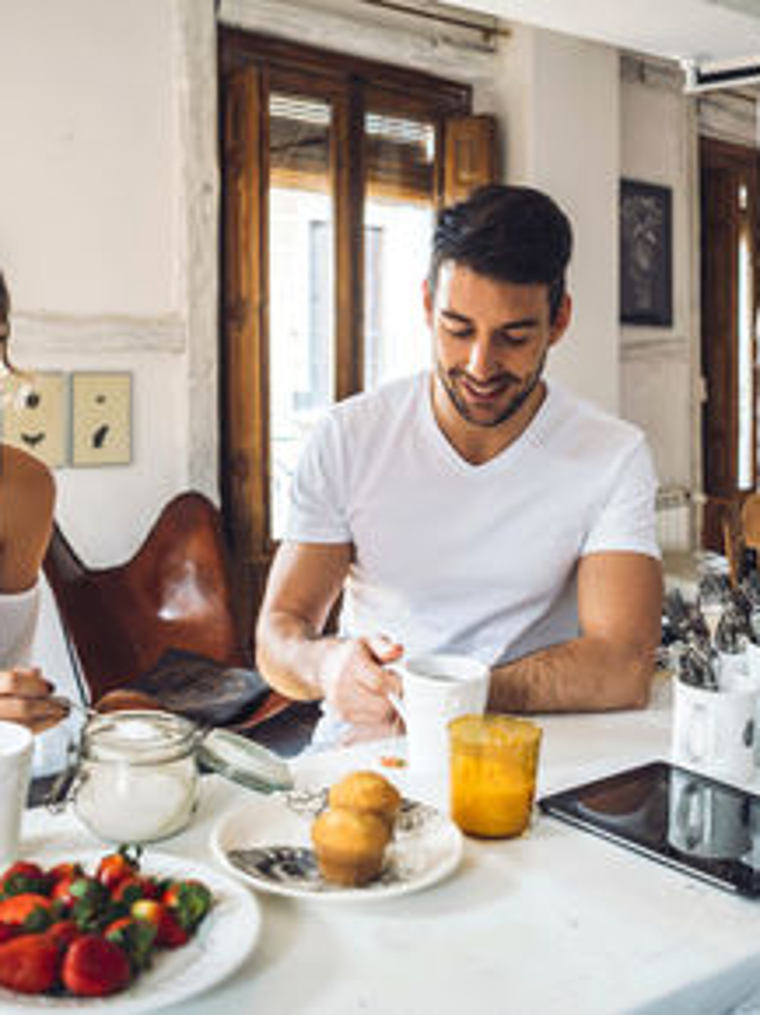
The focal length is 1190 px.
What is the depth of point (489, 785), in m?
1.241
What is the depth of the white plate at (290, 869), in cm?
117.5
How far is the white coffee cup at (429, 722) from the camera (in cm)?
142.7
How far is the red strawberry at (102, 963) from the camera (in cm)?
88.7
